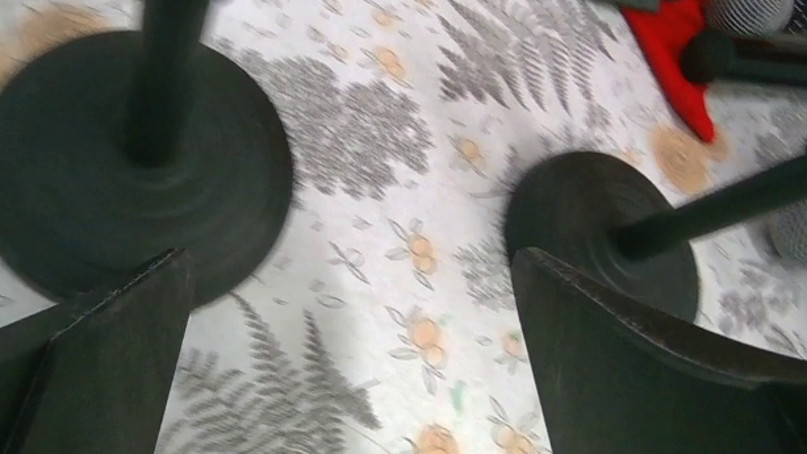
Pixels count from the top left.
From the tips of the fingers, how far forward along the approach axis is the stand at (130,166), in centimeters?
4.4 cm
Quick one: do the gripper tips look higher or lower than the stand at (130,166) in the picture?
lower
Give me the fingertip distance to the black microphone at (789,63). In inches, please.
14.4 in
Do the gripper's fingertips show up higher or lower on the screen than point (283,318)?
higher
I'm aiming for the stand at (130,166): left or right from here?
left
